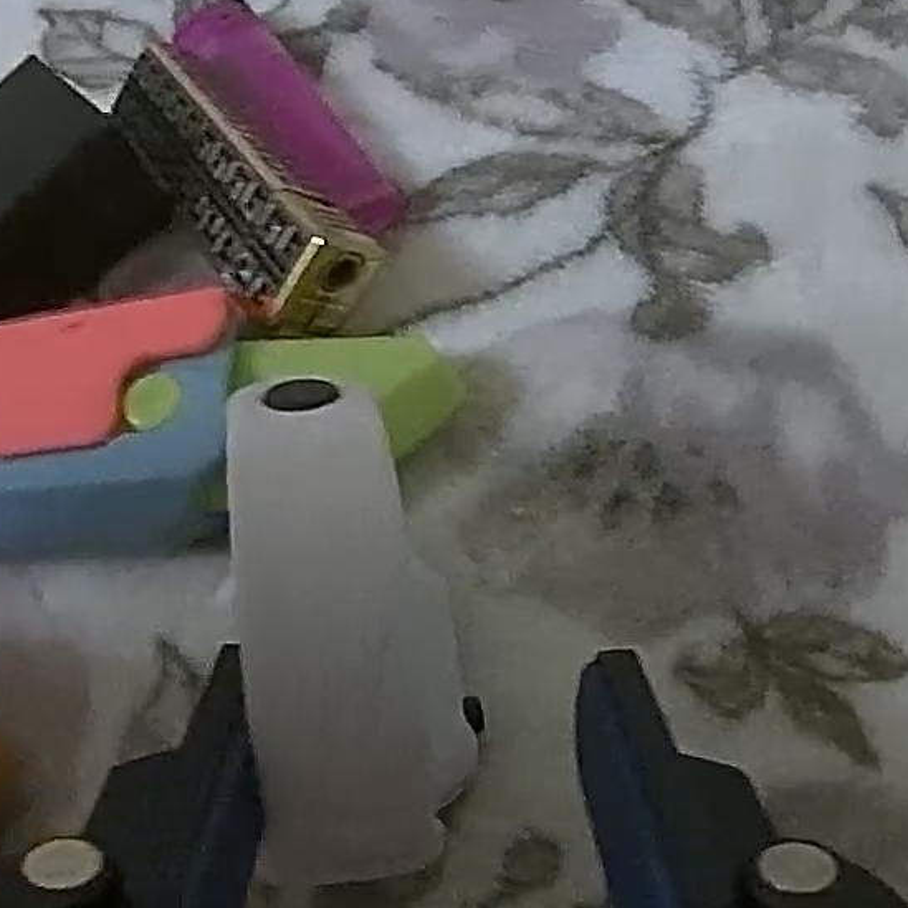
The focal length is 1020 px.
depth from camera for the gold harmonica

Maybe 16.3 cm.

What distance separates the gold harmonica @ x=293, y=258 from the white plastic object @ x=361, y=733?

The distance is about 8.3 cm.

